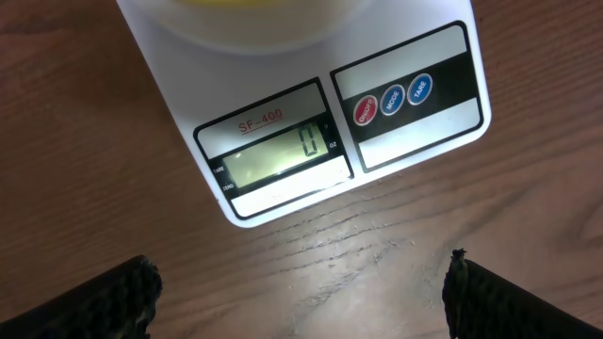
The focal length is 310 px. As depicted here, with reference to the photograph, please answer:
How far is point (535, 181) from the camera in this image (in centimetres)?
18.3

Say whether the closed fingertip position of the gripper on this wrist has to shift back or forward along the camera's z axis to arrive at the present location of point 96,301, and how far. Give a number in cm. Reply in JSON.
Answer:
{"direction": "back", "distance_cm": 2.4}

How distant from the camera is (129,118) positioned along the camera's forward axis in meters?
0.171

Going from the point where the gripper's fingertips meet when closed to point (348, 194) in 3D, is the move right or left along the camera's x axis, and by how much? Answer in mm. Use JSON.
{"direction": "right", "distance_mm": 28}

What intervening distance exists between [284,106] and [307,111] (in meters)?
0.012

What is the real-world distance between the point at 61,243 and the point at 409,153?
21.3cm

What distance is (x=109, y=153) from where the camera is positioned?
0.573ft

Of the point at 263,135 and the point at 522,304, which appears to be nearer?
the point at 522,304

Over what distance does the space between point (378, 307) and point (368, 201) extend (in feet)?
0.242

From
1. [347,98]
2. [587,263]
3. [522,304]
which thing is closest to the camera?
[522,304]

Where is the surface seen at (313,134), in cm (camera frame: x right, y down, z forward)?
(0.5, -1.8, 15.6)

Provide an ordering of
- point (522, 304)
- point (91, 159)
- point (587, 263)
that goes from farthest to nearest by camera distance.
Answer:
point (587, 263) → point (91, 159) → point (522, 304)

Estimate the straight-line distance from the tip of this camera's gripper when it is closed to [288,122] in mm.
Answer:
82

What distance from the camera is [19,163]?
6.87 inches

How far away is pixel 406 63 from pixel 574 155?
12.4cm

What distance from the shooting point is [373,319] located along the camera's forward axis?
0.201 m

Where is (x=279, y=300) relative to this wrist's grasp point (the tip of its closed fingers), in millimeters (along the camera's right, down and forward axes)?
(-15, 51, 102)

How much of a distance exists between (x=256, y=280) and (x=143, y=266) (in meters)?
0.111

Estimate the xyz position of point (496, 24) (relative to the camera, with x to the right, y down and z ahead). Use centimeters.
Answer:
(10.4, -7.9, 16.4)

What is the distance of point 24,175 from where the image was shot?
6.94 inches

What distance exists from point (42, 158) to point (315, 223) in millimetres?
162

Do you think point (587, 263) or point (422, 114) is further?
point (587, 263)

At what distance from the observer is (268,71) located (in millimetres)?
145

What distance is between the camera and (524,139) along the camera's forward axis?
0.178 meters

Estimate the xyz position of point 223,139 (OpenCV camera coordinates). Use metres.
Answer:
(-0.040, -0.015, 0.154)

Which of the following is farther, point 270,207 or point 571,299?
point 571,299

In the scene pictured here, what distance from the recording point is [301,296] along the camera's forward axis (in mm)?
197
